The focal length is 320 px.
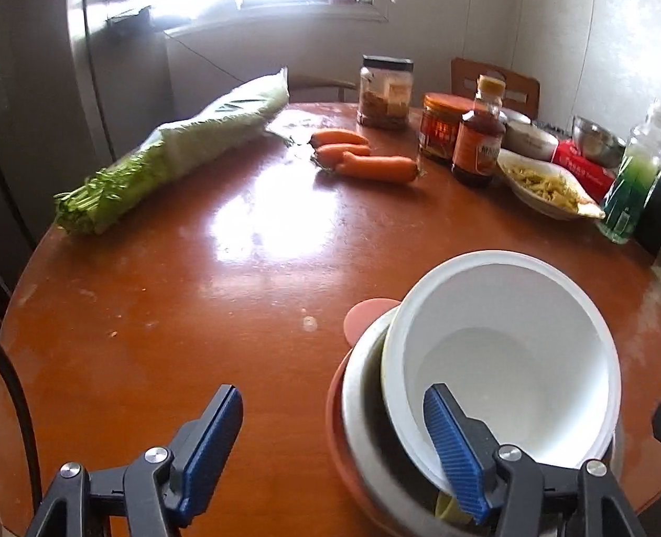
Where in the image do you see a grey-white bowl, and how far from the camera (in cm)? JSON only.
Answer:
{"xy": [365, 410], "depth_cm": 11.1}

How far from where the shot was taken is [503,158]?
1.406 feet

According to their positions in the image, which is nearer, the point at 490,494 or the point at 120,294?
the point at 490,494

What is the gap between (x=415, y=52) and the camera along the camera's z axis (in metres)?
1.139

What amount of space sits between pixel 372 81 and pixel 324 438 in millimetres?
560

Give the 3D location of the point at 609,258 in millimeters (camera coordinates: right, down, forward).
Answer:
(373, -27, 311)

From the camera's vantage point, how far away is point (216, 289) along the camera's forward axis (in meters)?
0.253

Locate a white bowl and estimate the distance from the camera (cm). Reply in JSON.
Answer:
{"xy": [507, 353], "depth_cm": 13.7}

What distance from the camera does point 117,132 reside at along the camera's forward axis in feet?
2.539

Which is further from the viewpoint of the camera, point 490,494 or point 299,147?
point 299,147

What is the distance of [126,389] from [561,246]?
1.509 ft

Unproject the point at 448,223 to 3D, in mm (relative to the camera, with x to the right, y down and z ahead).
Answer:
(128, -51, 332)

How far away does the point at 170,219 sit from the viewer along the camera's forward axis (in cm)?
33.1

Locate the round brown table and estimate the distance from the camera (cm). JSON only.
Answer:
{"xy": [213, 305], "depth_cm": 24.1}

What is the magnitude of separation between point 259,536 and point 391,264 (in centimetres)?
23.2

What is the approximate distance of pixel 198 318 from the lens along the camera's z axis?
23.1cm

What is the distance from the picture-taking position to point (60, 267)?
0.902ft

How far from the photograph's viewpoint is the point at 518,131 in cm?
47.6

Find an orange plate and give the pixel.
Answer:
[339,441]

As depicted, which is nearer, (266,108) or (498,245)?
(498,245)

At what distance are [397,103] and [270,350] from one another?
0.504 metres
